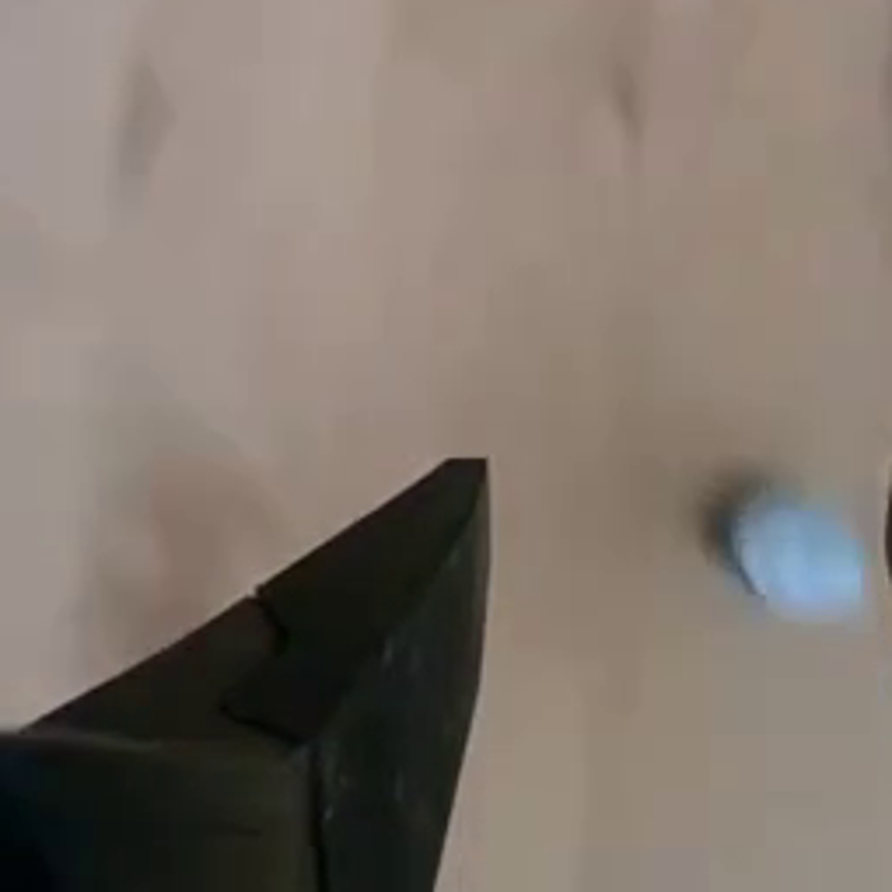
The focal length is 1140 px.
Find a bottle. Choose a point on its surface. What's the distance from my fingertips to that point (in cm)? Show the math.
Where the fingertips would meet: pixel (657, 511), depth ≈ 11.0 cm
Bottle: pixel (795, 550), depth ≈ 17.9 cm
Forward = object depth − fingertip depth = 17.9 − 11.0 = 6.9 cm
Right of the fingertips ≈ 2.8 cm
Down from the fingertips ≈ 1.9 cm
Straight-line distance = √(forward² + right² + down²) = √(6.9² + 2.8² + 1.9²) = 7.7 cm
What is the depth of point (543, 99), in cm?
21.1
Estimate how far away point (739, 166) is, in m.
0.22
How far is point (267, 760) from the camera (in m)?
0.06
